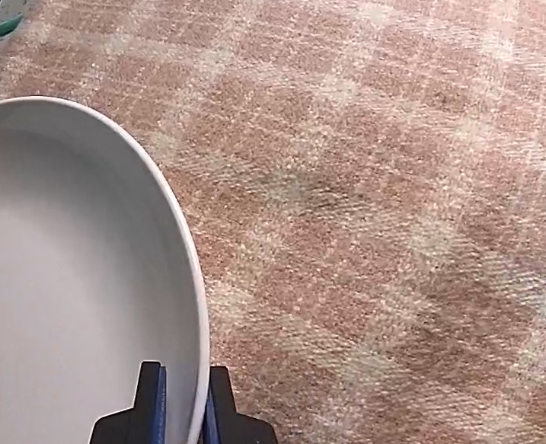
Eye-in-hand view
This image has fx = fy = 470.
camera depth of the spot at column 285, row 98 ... 15.5 centimeters
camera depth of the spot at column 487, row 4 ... 15.3 centimeters
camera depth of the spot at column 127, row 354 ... 13.1 centimeters
